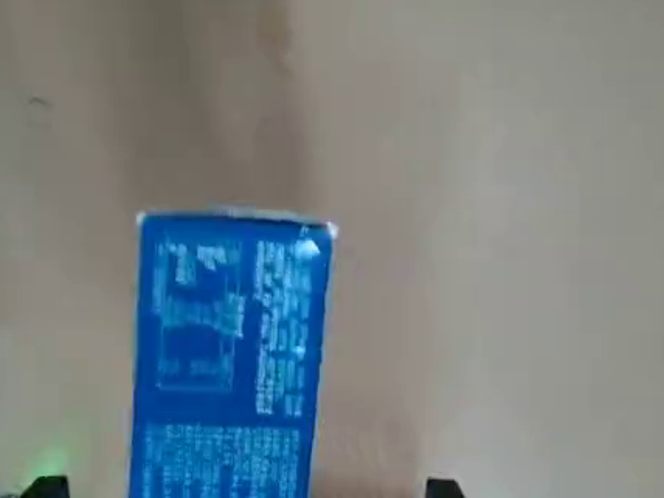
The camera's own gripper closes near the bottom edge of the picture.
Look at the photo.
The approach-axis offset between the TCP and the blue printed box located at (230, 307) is 47 mm.
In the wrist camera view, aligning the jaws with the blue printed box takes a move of 10 mm to the left and 40 mm up.
